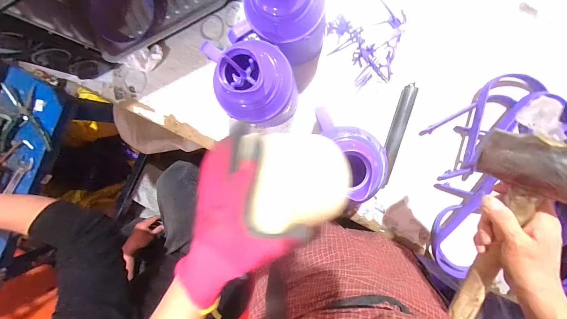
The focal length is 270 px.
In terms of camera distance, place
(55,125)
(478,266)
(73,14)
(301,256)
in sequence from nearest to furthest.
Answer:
(478,266), (301,256), (73,14), (55,125)

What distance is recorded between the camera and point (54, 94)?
721 millimetres

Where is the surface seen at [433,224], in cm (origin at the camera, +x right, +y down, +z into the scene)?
(35.6, 15.5, 61.9)

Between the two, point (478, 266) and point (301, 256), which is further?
point (301, 256)

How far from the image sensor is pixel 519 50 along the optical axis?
578 millimetres

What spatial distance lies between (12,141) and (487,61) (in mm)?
1200

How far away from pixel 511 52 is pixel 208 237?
734mm

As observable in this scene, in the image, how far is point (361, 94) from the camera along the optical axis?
0.629m

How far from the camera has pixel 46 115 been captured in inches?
29.01

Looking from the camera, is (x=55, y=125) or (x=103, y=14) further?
(x=55, y=125)

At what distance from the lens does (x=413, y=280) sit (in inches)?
17.80

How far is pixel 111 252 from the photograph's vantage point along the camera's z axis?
61.7cm

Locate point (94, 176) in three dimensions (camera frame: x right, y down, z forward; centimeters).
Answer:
(-86.0, 8.1, 124.3)

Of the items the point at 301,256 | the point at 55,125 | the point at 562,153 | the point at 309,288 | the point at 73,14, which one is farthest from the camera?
the point at 55,125

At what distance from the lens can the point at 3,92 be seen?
72.0cm

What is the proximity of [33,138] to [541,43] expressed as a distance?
126.1 cm

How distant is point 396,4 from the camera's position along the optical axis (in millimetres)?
587

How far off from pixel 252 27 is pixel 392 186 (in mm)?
460

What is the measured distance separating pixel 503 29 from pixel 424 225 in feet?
1.534

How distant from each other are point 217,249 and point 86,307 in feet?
1.611

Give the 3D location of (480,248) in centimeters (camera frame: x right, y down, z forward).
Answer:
(24.6, 11.1, 32.3)

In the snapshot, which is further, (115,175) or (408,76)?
(115,175)

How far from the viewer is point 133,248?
0.897m
